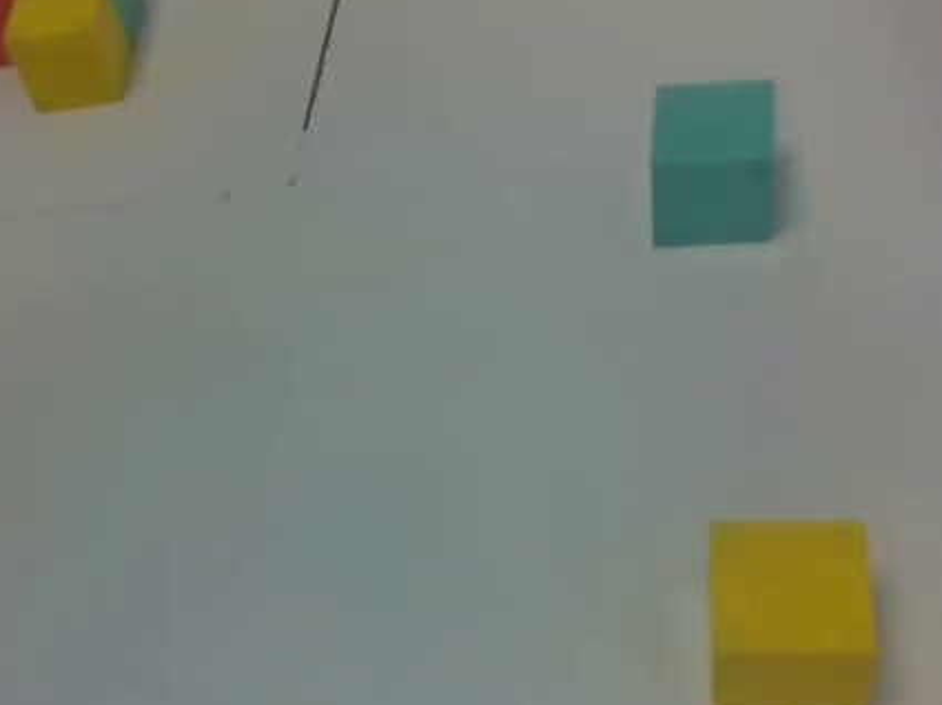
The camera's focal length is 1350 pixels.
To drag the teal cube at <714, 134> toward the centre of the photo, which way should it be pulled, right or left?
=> left
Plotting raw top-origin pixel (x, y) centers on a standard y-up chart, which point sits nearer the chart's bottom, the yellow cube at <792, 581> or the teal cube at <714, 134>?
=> the teal cube
